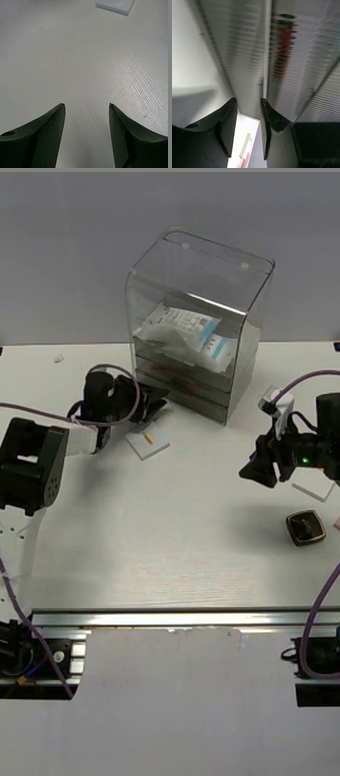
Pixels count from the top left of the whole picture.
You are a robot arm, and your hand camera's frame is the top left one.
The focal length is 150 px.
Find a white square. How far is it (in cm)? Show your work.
Location: (117, 4)
Edges: (95, 6), (132, 6)
Span in the image = 132 - 95 = 37 px
Actual span: about 7.9 cm
Depth = focal length * actual span / span in the image = 150 * 7.9 / 37 = 32.0 cm
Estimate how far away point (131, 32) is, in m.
0.300
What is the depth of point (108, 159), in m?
0.268
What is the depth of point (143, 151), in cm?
5.2
